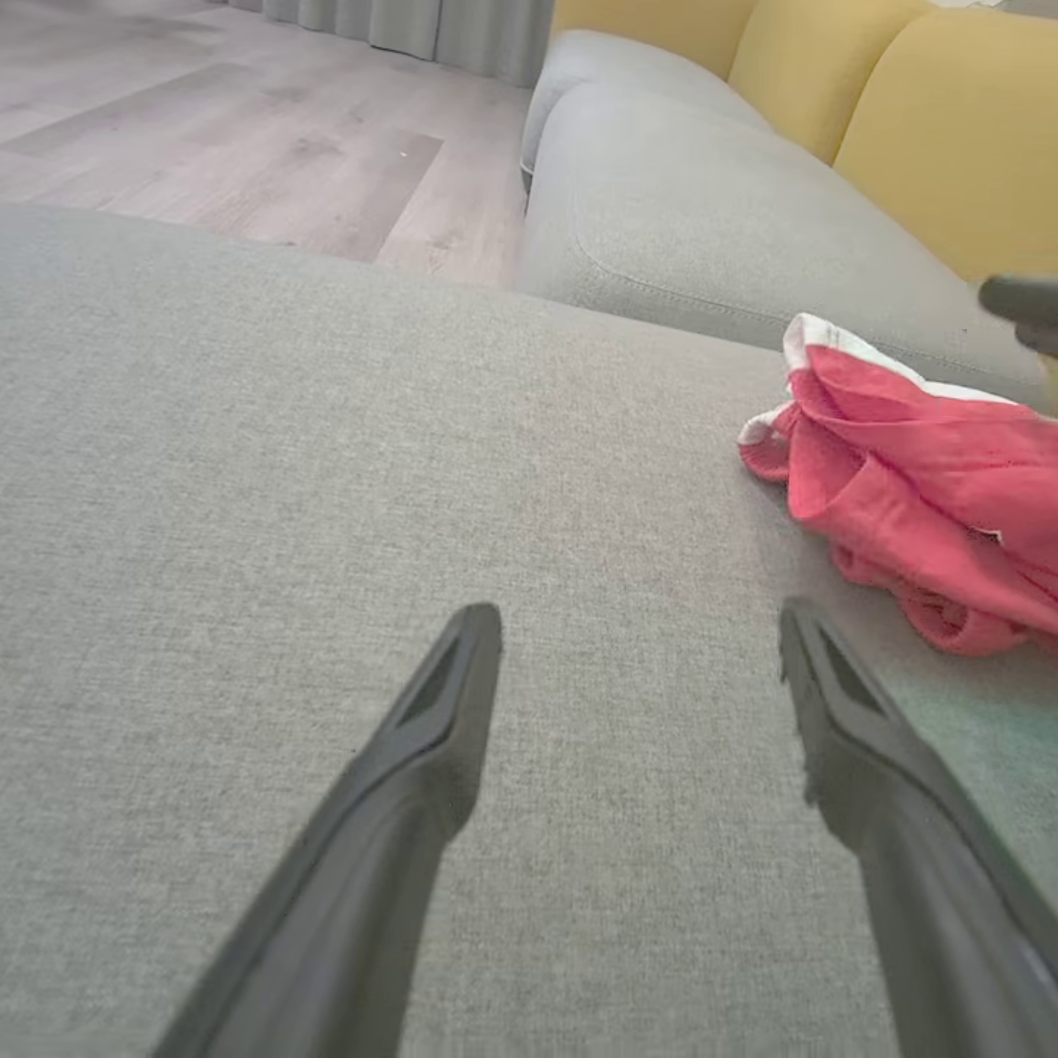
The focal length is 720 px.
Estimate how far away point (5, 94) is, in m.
1.505
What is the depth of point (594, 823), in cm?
18.2
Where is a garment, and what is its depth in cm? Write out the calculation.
Pixel: (991, 516)
Edges: (926, 642), (1027, 407)
Apparent size = √((1027 - 926)² + (642 - 407)²) = 256 px
Actual size ≈ 9.0 cm
Distance from the camera = focal length × actual size / apparent size = 720 × 9.0 / 256 = 25.3 cm
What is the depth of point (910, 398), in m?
0.264
